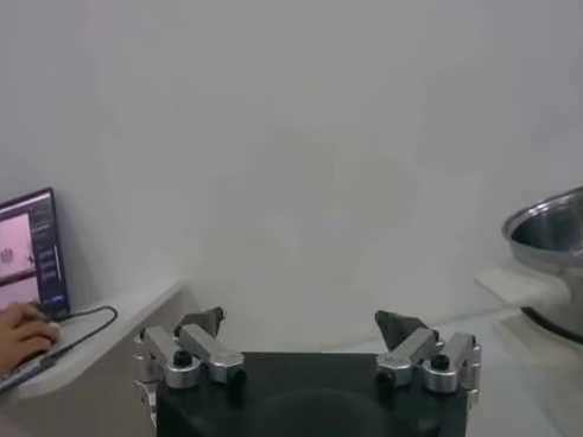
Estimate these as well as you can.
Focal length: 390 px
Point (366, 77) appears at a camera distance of 65.9 cm.
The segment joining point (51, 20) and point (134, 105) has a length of 22.8 cm.
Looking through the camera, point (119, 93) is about 73.3 cm away.
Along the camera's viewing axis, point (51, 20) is 73.1 cm out.
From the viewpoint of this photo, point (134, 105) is 73.2 cm away.
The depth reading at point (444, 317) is 69.5 cm.
